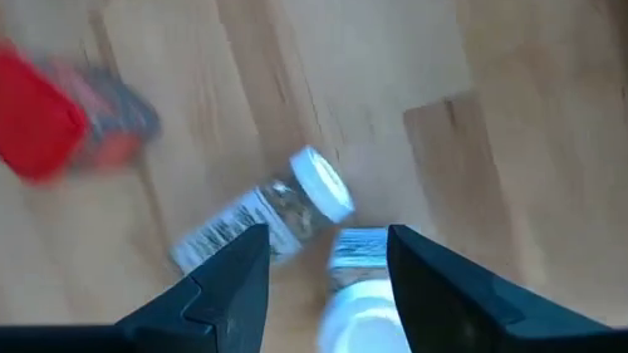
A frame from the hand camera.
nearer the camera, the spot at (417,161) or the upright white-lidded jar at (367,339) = the upright white-lidded jar at (367,339)
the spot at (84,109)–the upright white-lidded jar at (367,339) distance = 16.6 cm
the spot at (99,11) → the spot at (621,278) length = 35.9 cm
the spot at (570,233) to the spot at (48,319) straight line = 35.7 cm
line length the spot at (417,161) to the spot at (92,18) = 22.8 cm
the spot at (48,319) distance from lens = 29.0 cm
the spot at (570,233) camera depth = 24.5 cm
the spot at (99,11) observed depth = 25.5 cm
